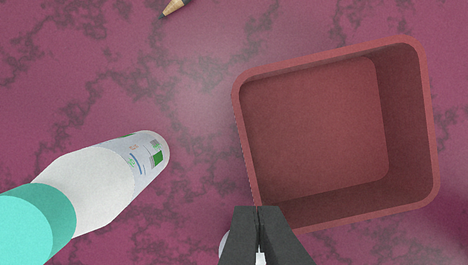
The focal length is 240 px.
1. From the gripper's perspective, how far above or below its aim is the bin at (340, 134), in inches?
1.2 in up
2. Sideways distance, fingertips to the bin at (340, 134), in inches?
3.3 in to the right
3. From this vantage point, how far off is the bin at (340, 134), in inches?
around 8.5 in
